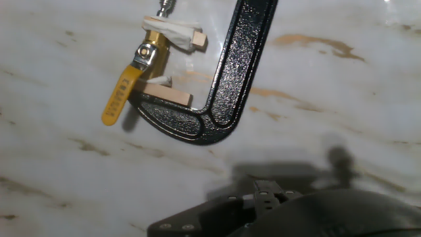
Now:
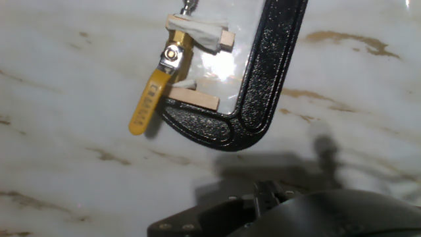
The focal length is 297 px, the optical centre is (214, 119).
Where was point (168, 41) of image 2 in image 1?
[144, 40]
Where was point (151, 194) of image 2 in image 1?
[127, 183]
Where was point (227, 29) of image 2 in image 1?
[201, 31]
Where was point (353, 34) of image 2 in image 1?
[320, 38]
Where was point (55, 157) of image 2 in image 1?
[40, 146]
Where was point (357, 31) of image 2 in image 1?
[324, 34]
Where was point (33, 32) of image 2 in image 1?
[24, 31]
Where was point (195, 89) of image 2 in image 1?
[170, 86]
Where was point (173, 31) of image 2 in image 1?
[149, 31]
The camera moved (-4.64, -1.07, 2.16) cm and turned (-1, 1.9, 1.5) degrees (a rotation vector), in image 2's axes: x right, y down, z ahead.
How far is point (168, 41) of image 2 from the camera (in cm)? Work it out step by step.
Match in image 1: (144, 40)
Lens distortion: small
With the camera's turn undone = (144, 40) rotated by (1, -1.9, -1.5) degrees = (131, 36)
Disparity in x = 131 - 168 = -37 px
Pixels from centre = 131 - 214 = -83 px
Depth = (focal length * move right - pixels from centre * move ahead) / disparity = (297 * (-4.64) - (-83) * 2.16) / (-37) = (-1378.08 - (-179.28)) / (-37) = -1198.8 / (-37) = 32.4 cm
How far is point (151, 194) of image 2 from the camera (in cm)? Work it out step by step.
Match in image 1: (127, 183)
Lens distortion: small
With the camera's turn undone = (127, 183) rotated by (1, -1.9, -1.5) degrees = (118, 181)
Disparity in x = 118 - 151 = -33 px
Pixels from centre = 118 - 214 = -96 px
Depth = (focal length * move right - pixels from centre * move ahead) / disparity = (297 * (-4.64) - (-96) * 2.16) / (-33) = (-1378.08 - (-207.36)) / (-33) = -1170.72 / (-33) = 35.5 cm
